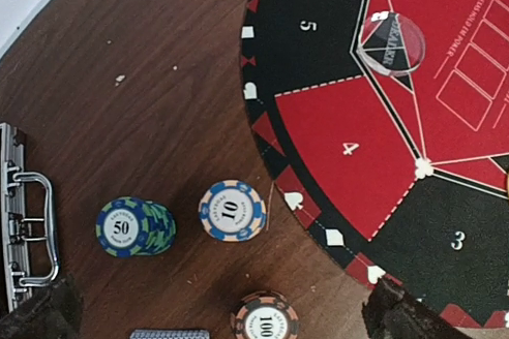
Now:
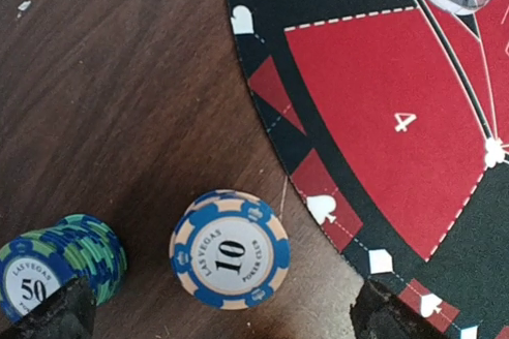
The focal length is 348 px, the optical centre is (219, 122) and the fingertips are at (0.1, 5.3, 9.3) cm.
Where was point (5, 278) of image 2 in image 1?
[105, 222]
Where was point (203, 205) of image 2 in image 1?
[218, 184]
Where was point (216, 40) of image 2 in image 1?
[235, 103]
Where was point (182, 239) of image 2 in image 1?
[205, 200]
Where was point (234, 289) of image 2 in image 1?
[230, 229]
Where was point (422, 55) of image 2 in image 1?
[365, 105]
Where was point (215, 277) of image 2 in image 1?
[221, 222]
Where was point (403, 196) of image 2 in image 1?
[350, 196]
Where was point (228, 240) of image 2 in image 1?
[229, 201]
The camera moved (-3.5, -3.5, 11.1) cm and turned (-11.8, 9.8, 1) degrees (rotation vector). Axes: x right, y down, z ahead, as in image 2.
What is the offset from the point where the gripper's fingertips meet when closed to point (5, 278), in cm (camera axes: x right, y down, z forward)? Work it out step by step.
Match in image 1: (105, 222)
Lens distortion: too large to triangulate
Depth: about 10.7 cm
Right of the camera: about -8.2 cm
Down from the camera: about 6.0 cm
From the fingertips = (right, down, depth) - fingertips = (-8.2, 6.0, 10.7) - (0.1, 5.3, 9.3) = (-8.3, 0.7, 1.4) cm
Between the fingers? no
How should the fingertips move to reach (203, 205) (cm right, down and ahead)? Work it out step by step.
Match in image 1: (218, 184)
Lens distortion: small
Corrected for the turn = (218, 184) rotated by (11.8, -9.8, -1) degrees = (159, 112)
Parallax in y = 112 - 205 = -93 px
Pixels from centre = 112 - 122 = -10 px
Depth = (focal length * move down - pixels from centre * move ahead) / parallax = (348 * (-3.5) - (-10) * 11.1) / (-93) = (-1218 - (-111)) / (-93) = -1107 / (-93) = 11.9 cm
Right of the camera = (x - centre x) * depth / focal length = (203 - 219) * 11.9 / 348 = -0.5 cm
Down from the camera = (y - centre y) * depth / focal length = (205 - 122) * 11.9 / 348 = 2.8 cm
From the fingertips = (right, down, depth) - fingertips = (-0.5, 2.8, 11.9) - (0.1, 5.3, 9.3) = (-0.6, -2.5, 2.6) cm
Between the fingers? no
